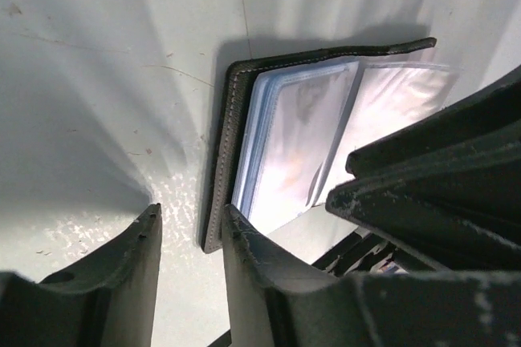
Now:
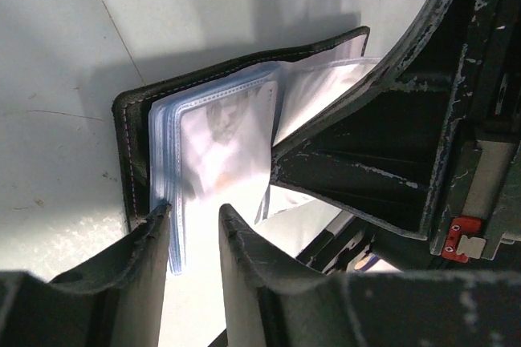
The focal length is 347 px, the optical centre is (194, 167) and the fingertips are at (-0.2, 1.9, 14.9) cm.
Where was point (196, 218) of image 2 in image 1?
[264, 191]
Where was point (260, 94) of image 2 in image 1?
[338, 81]
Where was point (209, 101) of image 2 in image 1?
[302, 79]
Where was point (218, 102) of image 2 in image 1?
[308, 83]
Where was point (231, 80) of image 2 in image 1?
[319, 66]
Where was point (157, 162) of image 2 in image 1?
[251, 130]
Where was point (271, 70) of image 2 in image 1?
[351, 63]
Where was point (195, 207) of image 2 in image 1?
[266, 181]
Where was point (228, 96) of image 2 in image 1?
[316, 78]
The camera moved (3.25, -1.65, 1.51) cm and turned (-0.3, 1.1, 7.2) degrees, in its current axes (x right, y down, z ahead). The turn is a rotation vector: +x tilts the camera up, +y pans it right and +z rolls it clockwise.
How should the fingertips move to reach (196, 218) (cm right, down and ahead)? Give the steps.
Match in image 1: (264, 191)
Lens distortion: small
Without the rotation = (264, 191) rotated by (0.3, -1.1, -7.2) degrees = (259, 181)
Disparity in x = 259 - 196 = 63 px
Pixels from centre = 259 - 194 = 65 px
Depth = (focal length · move right - pixels from centre · move ahead) / disparity = (347 · 3.25 - 65 · 1.51) / 63 = (1127.75 - 98.15) / 63 = 1029.6 / 63 = 16.3 cm
Right of the camera = (x - centre x) · depth / focal length = (196 - 194) · 16.3 / 347 = 0.1 cm
Down from the camera = (y - centre y) · depth / focal length = (218 - 167) · 16.3 / 347 = 2.4 cm
From the fingertips = (right, down, depth) - fingertips = (0.1, 2.4, 16.3) - (-0.2, 1.9, 14.9) = (0.3, 0.5, 1.4) cm
Between the fingers? maybe
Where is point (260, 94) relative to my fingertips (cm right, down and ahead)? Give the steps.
Match in image 1: (338, 81)
Lens distortion: small
Without the rotation = (338, 81) rotated by (0.3, -1.1, -7.2) degrees = (319, 63)
Disparity in x = 319 - 260 = 59 px
Pixels from centre = 319 - 194 = 125 px
Depth = (focal length · move right - pixels from centre · move ahead) / disparity = (347 · 3.25 - 125 · 1.51) / 59 = (1127.75 - 188.75) / 59 = 939 / 59 = 15.9 cm
Right of the camera = (x - centre x) · depth / focal length = (260 - 194) · 15.9 / 347 = 3.0 cm
Down from the camera = (y - centre y) · depth / focal length = (94 - 167) · 15.9 / 347 = -3.3 cm
From the fingertips = (right, down, depth) - fingertips = (3.0, -3.3, 15.9) - (-0.2, 1.9, 14.9) = (3.2, -5.2, 1.0) cm
Between the fingers? no
